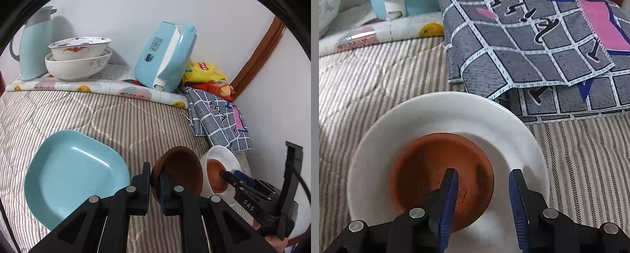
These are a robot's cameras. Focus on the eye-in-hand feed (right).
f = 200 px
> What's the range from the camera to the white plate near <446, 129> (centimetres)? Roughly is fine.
About 15 centimetres.
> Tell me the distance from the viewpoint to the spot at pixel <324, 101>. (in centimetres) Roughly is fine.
About 22 centimetres.
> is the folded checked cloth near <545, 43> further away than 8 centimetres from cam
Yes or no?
Yes.
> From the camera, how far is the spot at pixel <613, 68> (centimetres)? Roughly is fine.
About 20 centimetres.
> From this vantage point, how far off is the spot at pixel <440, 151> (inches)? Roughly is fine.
About 6 inches.
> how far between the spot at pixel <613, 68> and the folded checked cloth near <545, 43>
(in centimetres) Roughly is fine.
About 9 centimetres.
